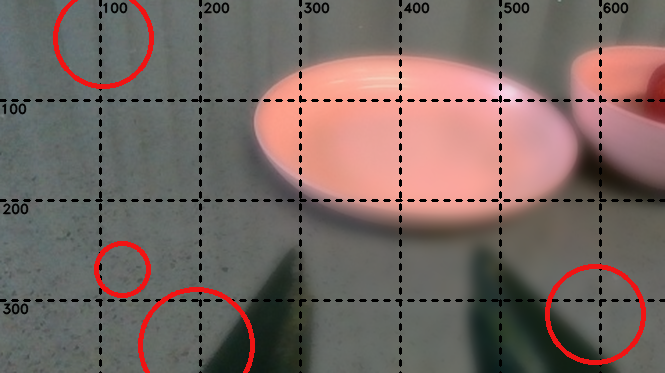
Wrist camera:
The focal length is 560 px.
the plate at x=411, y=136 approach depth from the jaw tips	9.7 inches
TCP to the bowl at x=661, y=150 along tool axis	6.7 inches
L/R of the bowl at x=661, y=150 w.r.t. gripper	Right
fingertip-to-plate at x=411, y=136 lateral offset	Right: 1.9 inches
